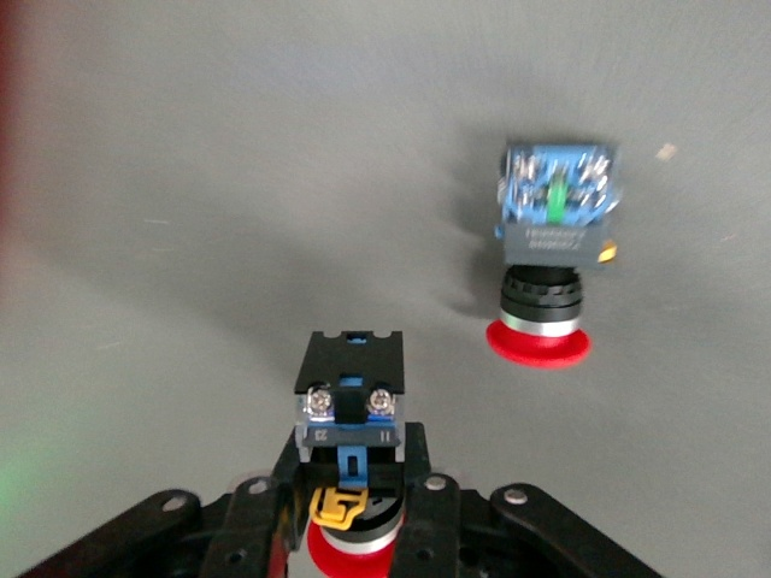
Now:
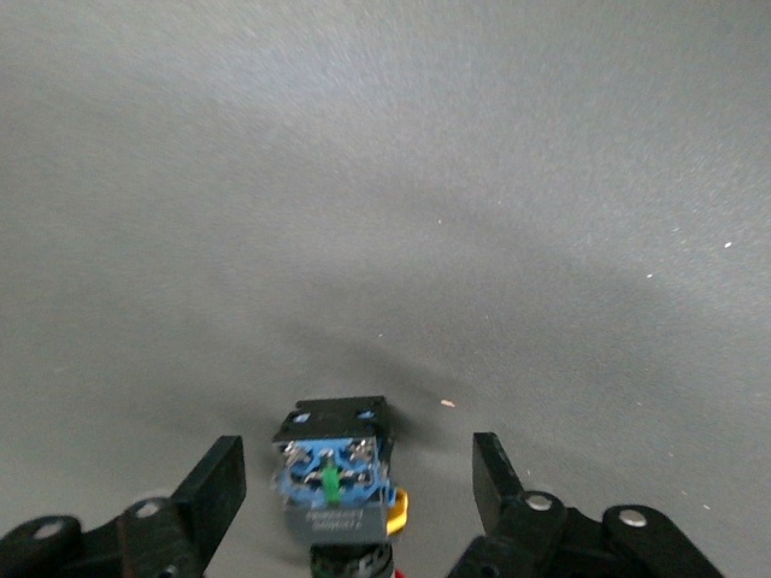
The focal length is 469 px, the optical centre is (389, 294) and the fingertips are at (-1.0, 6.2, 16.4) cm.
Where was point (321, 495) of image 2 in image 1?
[543, 213]
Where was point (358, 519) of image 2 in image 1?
[577, 240]
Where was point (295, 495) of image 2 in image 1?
[518, 211]
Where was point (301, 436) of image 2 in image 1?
[541, 143]
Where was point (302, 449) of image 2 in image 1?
[536, 162]
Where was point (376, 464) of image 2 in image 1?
[607, 187]
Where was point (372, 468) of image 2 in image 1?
[603, 190]
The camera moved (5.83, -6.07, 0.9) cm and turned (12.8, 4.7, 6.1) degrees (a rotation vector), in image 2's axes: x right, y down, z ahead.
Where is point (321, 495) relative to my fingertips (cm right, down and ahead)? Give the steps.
Same point in image 1: (543, 213)
Lens distortion: small
Without the rotation = (543, 213) rotated by (-12.8, -4.7, -6.1) degrees = (496, 306)
Parallax in y = 306 − 495 = -189 px
Pixels from centre = 306 − 294 = 12 px
Depth = (focal length × move down − pixels from centre × move ahead) / parallax = (469 × (-6.07) − 12 × 0.9) / (-189) = (-2846.83 − 10.8) / (-189) = -2857.63 / (-189) = 15.1 cm
Right of the camera = (x − centre x) × depth / focal length = (321 − 389) × 15.1 / 469 = -2.2 cm
Down from the camera = (y − centre y) × depth / focal length = (495 − 294) × 15.1 / 469 = 6.5 cm
From the fingertips = (right, down, depth) − fingertips = (-2.2, 6.5, 15.1) − (-1.0, 6.2, 16.4) = (-1.2, 0.3, -1.3) cm
If I closed now, would that point be between the fingertips? yes
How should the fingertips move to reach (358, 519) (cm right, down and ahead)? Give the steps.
Same point in image 1: (577, 240)
Lens distortion: small
Without the rotation = (577, 240) rotated by (-12.8, -4.7, -6.1) degrees = (532, 328)
Parallax in y = 328 − 519 = -191 px
Pixels from centre = 328 − 294 = 34 px
Depth = (focal length × move down − pixels from centre × move ahead) / parallax = (469 × (-6.07) − 34 × 0.9) / (-191) = (-2846.83 − 30.6) / (-191) = -2877.43 / (-191) = 15.1 cm
Right of the camera = (x − centre x) × depth / focal length = (358 − 389) × 15.1 / 469 = -1.0 cm
Down from the camera = (y − centre y) × depth / focal length = (519 − 294) × 15.1 / 469 = 7.2 cm
From the fingertips = (right, down, depth) − fingertips = (-1.0, 7.2, 15.1) − (-1.0, 6.2, 16.4) = (0.0, 1.0, -1.3) cm
If I closed now, would that point be between the fingertips? yes
